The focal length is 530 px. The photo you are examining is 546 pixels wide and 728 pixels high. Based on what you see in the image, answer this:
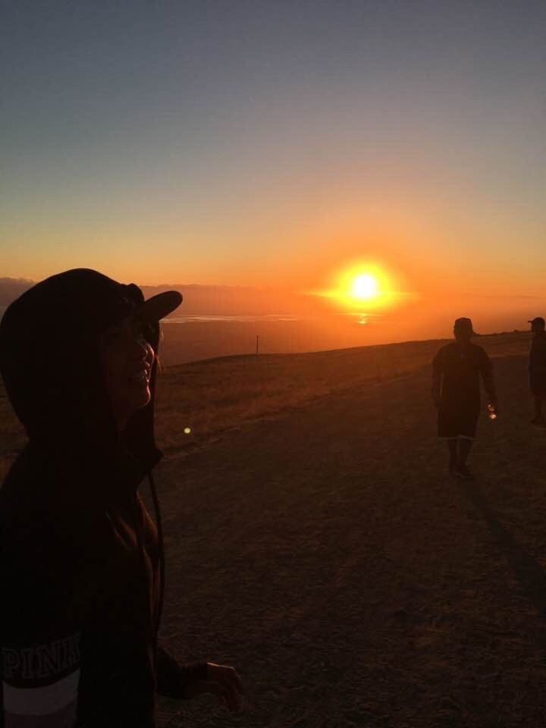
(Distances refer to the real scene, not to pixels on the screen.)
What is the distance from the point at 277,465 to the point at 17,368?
347 inches

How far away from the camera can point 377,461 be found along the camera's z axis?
31.5 feet

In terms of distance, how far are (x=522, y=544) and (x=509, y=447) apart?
14.2 ft

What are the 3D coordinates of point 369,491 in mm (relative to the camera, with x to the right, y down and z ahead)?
(1467, 1928, 8055)

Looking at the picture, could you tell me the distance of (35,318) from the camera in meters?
1.41

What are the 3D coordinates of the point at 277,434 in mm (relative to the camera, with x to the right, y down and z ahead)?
(116, 1672, 12516)

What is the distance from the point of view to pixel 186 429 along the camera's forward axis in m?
14.4

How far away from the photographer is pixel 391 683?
12.4ft

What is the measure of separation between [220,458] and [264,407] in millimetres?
6139

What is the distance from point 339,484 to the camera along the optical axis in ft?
27.9

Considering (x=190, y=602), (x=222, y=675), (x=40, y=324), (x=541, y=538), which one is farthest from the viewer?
(x=541, y=538)

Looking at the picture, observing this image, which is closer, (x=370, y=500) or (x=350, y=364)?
(x=370, y=500)

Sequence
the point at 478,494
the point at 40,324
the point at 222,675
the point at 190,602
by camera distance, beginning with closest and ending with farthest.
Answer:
the point at 40,324 → the point at 222,675 → the point at 190,602 → the point at 478,494

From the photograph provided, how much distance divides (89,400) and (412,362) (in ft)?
111

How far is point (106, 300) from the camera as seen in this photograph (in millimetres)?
1573

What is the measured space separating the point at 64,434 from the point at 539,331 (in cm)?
1147

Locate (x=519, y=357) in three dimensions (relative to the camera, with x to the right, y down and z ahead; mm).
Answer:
(10056, -263, 21688)

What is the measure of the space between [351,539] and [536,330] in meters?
7.14

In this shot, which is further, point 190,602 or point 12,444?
point 12,444

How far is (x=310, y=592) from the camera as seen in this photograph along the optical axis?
512cm

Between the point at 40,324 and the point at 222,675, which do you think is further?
the point at 222,675

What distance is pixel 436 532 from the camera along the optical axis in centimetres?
635

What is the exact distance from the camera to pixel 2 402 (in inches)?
1203
